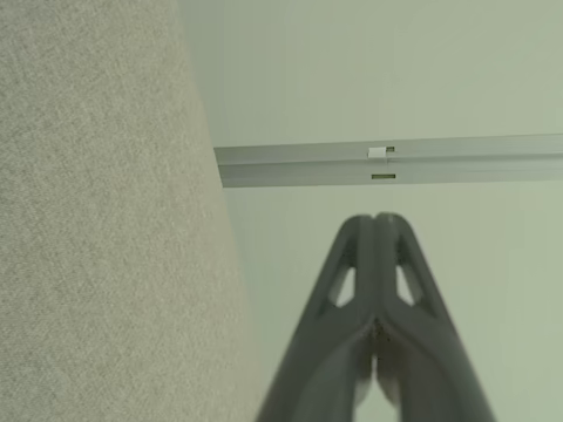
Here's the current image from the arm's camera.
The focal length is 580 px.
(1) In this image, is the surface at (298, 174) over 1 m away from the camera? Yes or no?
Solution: No.
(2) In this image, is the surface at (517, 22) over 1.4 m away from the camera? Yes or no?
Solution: No.
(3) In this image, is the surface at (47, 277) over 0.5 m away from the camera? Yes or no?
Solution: No.
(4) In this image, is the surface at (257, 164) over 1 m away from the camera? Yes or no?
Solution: No.
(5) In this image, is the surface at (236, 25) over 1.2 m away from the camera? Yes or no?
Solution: No.
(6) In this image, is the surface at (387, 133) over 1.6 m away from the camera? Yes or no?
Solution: No.
